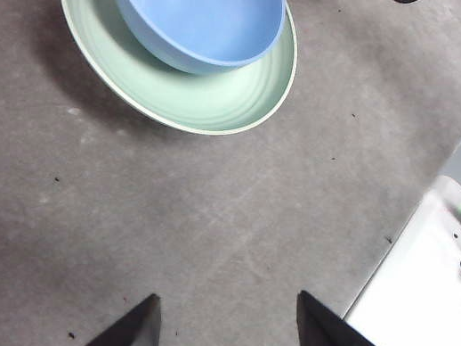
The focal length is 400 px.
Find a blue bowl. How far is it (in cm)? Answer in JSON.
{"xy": [201, 29], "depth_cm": 38.5}
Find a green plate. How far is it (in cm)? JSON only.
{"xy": [198, 94], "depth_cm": 38.6}
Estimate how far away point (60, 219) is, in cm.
31.1
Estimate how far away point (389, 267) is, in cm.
41.6
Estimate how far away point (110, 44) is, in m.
0.357
